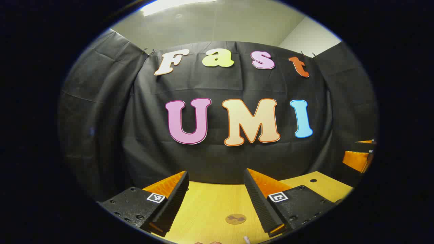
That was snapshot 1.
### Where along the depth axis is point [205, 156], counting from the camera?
59.7 centimetres.

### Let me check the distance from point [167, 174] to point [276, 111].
84.8 centimetres.

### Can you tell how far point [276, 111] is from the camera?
59.8 centimetres.

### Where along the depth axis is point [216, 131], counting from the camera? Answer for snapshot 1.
59.9 centimetres.

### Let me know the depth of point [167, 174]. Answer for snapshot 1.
60.7 centimetres.

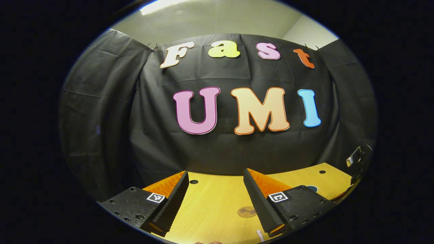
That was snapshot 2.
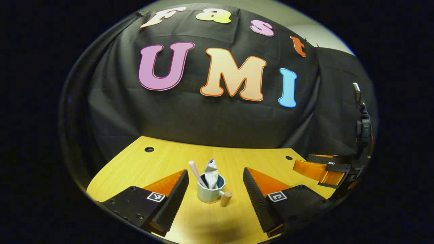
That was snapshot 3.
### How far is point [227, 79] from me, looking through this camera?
48.9 centimetres.

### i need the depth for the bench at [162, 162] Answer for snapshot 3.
39.7 centimetres.

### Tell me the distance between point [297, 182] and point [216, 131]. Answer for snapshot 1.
66.7 centimetres.

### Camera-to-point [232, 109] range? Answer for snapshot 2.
59.3 centimetres.

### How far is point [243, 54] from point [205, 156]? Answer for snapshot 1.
89.6 centimetres.

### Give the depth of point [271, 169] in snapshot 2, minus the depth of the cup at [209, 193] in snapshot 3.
35.2 centimetres.

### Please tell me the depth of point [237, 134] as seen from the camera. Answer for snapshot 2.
59.2 centimetres.

